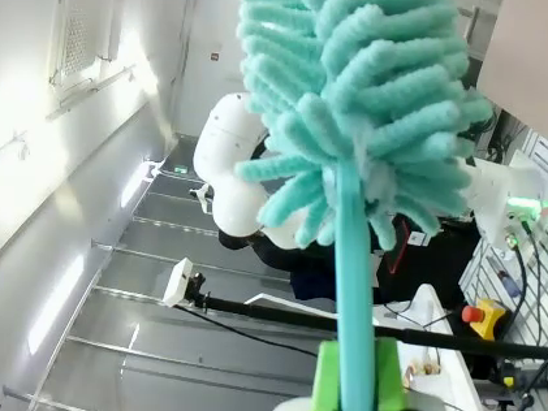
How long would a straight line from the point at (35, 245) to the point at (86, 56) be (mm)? 1209 millimeters.
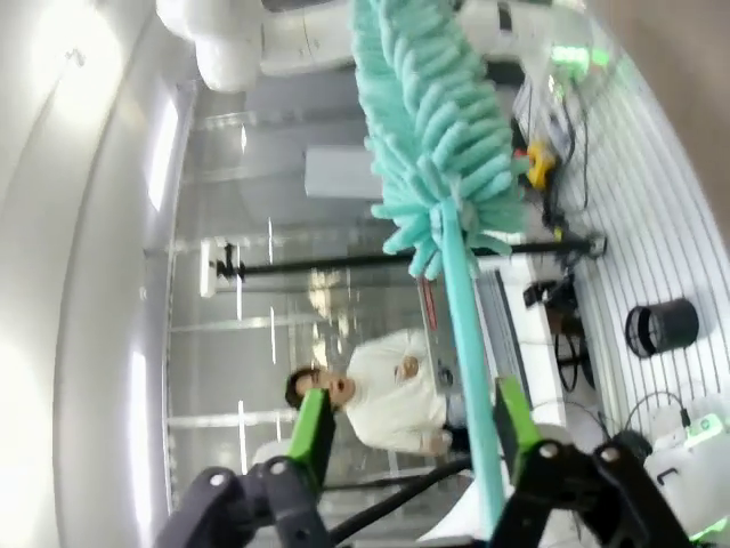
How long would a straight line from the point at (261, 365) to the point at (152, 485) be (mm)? 1151 millimeters.
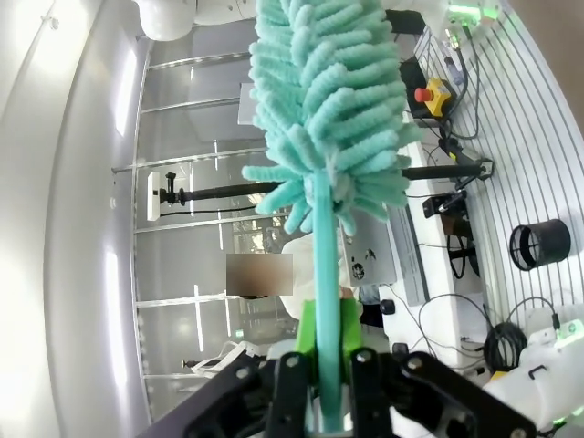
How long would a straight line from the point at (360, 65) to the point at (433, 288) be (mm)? 768 millimeters.
